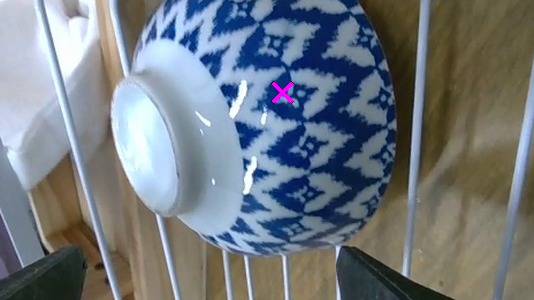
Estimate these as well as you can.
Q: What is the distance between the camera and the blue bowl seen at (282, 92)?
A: Approx. 5.0 inches.
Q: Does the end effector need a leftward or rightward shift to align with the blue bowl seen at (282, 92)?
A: Right.
